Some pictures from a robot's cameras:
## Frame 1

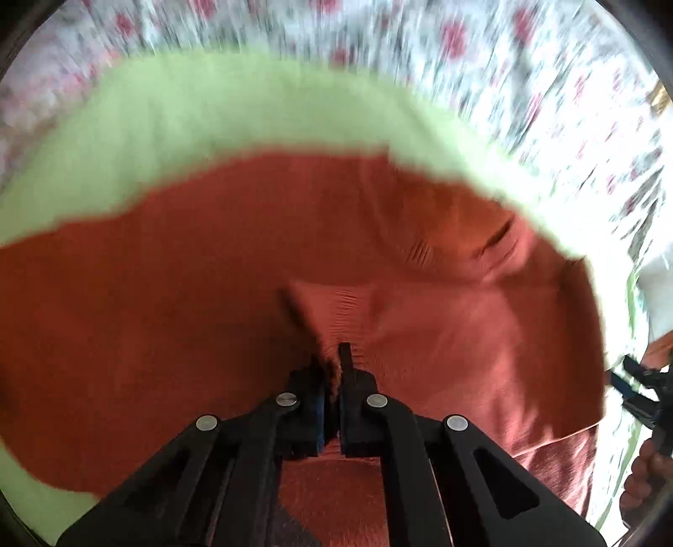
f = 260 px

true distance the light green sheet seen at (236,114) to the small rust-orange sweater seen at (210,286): 14.3 cm
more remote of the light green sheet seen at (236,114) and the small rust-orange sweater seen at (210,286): the light green sheet
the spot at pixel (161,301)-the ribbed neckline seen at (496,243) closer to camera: the spot at pixel (161,301)
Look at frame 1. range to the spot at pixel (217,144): 15.7 cm
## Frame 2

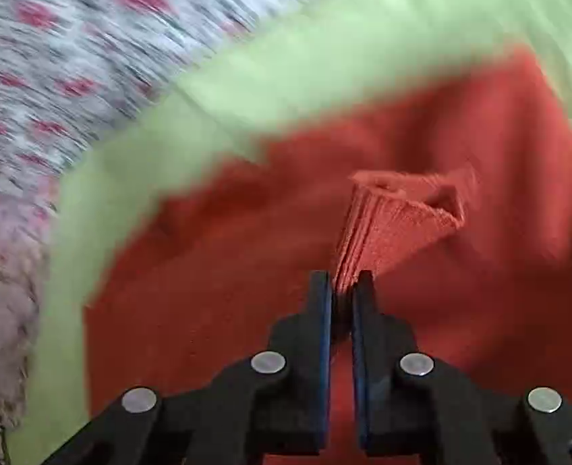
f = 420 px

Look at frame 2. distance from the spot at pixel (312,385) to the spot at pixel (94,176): 49.7 cm
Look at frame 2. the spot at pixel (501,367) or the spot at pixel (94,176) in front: the spot at pixel (501,367)
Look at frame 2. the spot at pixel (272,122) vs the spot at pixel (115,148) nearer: the spot at pixel (272,122)
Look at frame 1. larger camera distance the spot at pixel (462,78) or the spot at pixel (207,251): the spot at pixel (462,78)
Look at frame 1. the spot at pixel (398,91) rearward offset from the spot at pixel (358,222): 5.2 cm
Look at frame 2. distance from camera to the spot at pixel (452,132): 17.5 cm
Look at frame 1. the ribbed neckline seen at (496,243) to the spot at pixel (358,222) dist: 12.1 cm
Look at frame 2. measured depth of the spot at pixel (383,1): 23.7 cm
